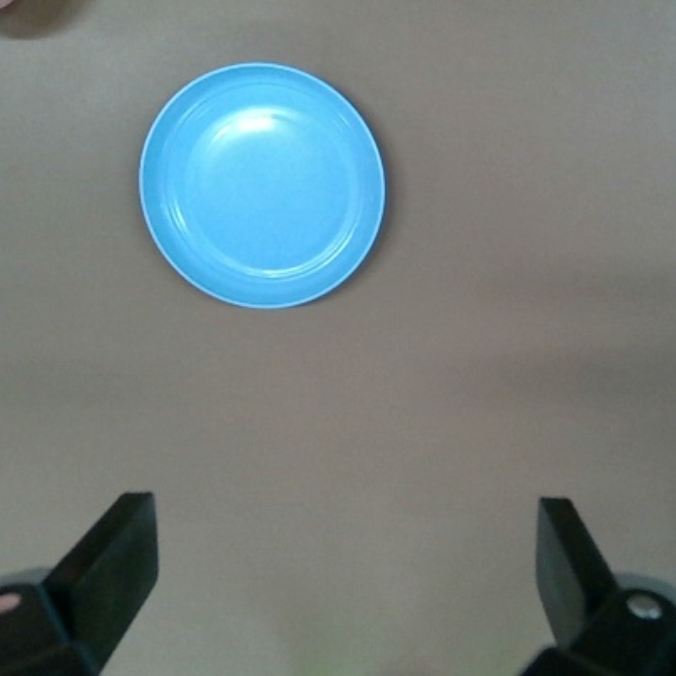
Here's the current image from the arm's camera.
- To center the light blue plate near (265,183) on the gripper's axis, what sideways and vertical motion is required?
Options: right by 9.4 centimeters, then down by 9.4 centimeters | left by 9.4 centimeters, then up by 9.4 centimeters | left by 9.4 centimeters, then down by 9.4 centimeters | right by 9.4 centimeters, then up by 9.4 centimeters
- left by 9.4 centimeters, then up by 9.4 centimeters
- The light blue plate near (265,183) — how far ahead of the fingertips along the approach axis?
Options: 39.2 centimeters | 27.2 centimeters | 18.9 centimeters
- 39.2 centimeters
